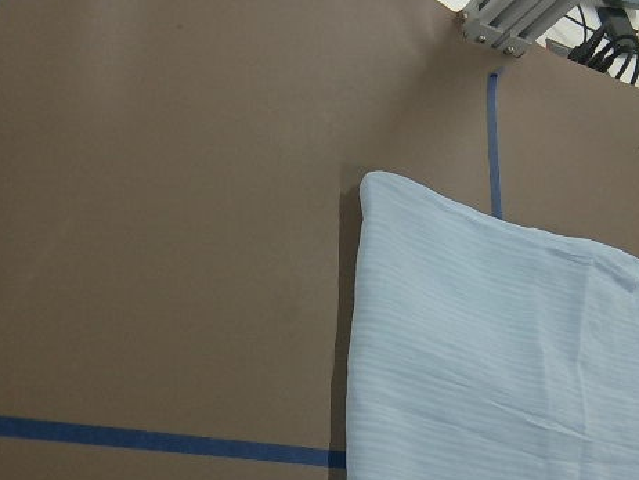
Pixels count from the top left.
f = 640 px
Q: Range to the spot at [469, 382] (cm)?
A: It's roughly 45.6 centimeters from the lens.
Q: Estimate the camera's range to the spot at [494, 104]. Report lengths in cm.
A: It's 57.3 centimeters away.
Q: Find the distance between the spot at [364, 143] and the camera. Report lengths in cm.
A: I'd say 49.6 centimeters.
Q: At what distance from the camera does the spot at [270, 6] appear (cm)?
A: About 50.3 centimeters from the camera.
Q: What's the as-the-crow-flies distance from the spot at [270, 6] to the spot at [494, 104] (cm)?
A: 21.7 centimeters
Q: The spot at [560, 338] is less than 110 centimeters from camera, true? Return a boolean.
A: true
